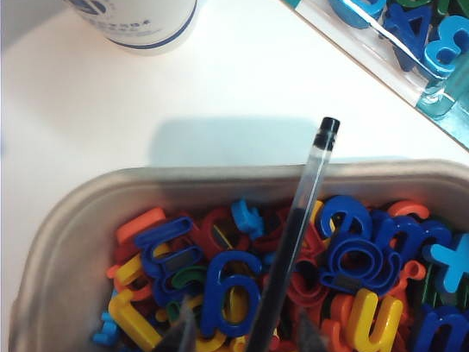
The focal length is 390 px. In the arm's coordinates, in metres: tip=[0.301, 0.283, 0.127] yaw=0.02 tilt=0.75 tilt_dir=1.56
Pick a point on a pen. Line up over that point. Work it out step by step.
Pen: pixel (289, 250)
Where the gripper would land: (255, 292)
Gap right in the image: about 0.012 m
Gap up in the image: about 0.017 m
Image right, in the arm's axes = (cos(yaw), sin(yaw)) = (cos(0.02), sin(0.02)) = (1.000, 0.020)
Image up, in the arm's axes = (-sin(yaw), cos(yaw)) = (-0.020, 1.000)
Move = gap right * image right + gap up * image up = 0.012 * (1.000, 0.020) + 0.017 * (-0.020, 1.000) = (0.012, 0.017) m
New position = tip + move = (0.301, 0.283) + (0.012, 0.017) = (0.313, 0.300) m
Distance to move = sqrt(0.012^2 + 0.017^2) = 0.021 m
Lined up already (within 0.02 m)? 0.021 >= 0.02, so no
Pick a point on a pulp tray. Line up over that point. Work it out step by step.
Pulp tray: pixel (70, 221)
Where the gripper would land: (255, 292)
Gap right in the image: about -0.069 m
Gap up in the image: about 0.025 m
Image right, in the arm's axes = (cos(yaw), sin(yaw)) = (cos(0.02), sin(0.02)) = (1.000, 0.020)
Image up, in the arm's axes = (-sin(yaw), cos(yaw)) = (-0.020, 1.000)
Move = gap right * image right + gap up * image up = -0.069 * (1.000, 0.020) + 0.025 * (-0.020, 1.000) = (-0.070, 0.024) m
New position = tip + move = (0.301, 0.283) + (-0.070, 0.024) = (0.231, 0.307) m
Distance to move = sqrt((-0.070)^2 + 0.024^2) = 0.074 m
Lined up already (within 0.02 m)? 0.074 >= 0.02, so no
